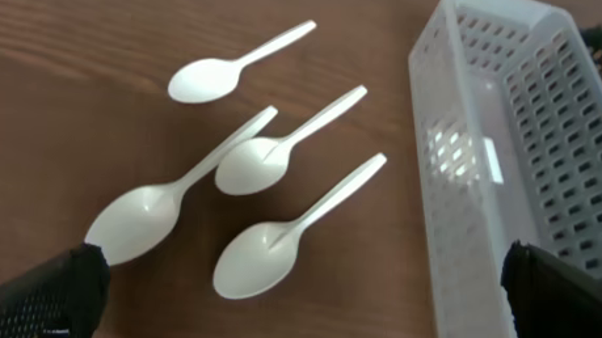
(1) A guess about which side of the spoon at (134, 223) the thin white utensil handle at (256, 123) is on turned out correct. Which side was guessed, right or left?
Solution: right
(2) Of the two ends of the x-interval covering the thin white utensil handle at (256, 123) and the spoon at (134, 223), which, left or right, is set by the thin white utensil handle at (256, 123)?
Solution: right
